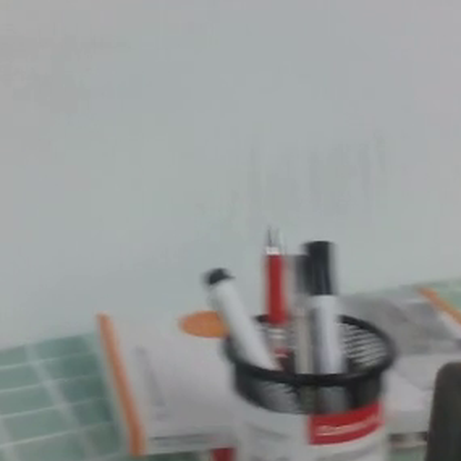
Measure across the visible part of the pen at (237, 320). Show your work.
True size ≈ 5.8 cm
Opposite edges: (213, 271), (259, 365)
Size in the image = √((259 − 213)² + (365 − 271)²) = 105 px
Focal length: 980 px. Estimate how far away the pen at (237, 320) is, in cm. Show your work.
Distance = focal length × true size / size in the image = 980 × 5.8 / 105 = 54.1 cm
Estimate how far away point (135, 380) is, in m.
0.648
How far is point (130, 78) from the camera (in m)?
0.733
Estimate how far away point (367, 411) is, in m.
0.497
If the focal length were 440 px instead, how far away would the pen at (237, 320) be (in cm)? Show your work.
Distance = focal length × true size / size in the image = 440 × 5.8 / 105 = 24.3 cm
